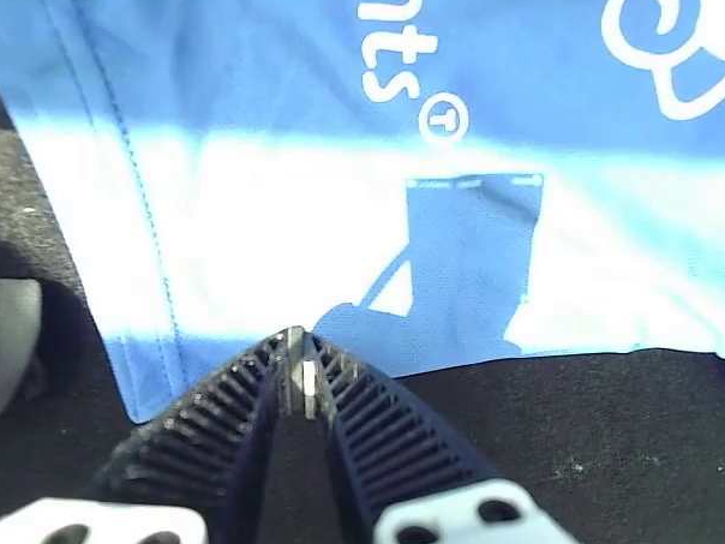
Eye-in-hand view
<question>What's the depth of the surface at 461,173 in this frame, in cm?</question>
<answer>Around 15.7 centimetres.</answer>
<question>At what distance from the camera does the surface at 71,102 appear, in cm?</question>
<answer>Its depth is about 13.3 centimetres.</answer>
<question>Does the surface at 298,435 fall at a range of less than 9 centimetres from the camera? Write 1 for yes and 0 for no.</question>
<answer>0</answer>
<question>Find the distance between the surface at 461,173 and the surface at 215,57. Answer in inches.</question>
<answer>Approximately 2.9 inches.</answer>
